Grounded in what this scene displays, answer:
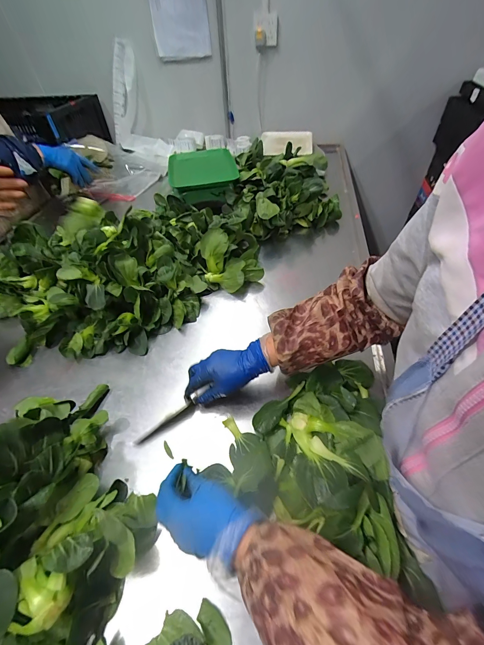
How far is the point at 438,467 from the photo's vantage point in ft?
0.707

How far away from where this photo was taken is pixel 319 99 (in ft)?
4.108

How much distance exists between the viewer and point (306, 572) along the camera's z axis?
0.234 m

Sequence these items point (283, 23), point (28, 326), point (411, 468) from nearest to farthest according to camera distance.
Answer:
point (411, 468) → point (28, 326) → point (283, 23)

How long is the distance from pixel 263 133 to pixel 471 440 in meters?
1.353

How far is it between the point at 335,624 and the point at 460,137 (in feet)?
5.708

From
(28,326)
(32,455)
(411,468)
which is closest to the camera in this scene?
(411,468)

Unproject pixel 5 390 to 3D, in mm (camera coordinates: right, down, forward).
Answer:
(-424, 122, 514)

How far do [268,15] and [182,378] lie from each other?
131.1 cm

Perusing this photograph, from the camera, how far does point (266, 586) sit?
0.793ft

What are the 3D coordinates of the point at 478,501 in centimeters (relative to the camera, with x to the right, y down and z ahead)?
(15.1, 11.4, 18.4)

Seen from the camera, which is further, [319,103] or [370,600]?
[319,103]

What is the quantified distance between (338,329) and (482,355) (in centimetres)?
23.7

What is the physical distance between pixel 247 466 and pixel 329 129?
1462 millimetres

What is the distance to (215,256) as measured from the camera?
683 millimetres

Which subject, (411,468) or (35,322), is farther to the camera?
(35,322)

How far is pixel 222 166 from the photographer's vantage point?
1.121m

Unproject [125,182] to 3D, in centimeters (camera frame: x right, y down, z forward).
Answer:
(-42.7, -51.4, 105.4)

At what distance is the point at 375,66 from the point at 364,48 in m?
0.097

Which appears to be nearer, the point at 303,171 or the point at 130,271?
the point at 130,271

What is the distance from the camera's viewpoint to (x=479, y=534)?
0.172 meters

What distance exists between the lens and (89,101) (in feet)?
4.067

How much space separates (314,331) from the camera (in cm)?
41.7
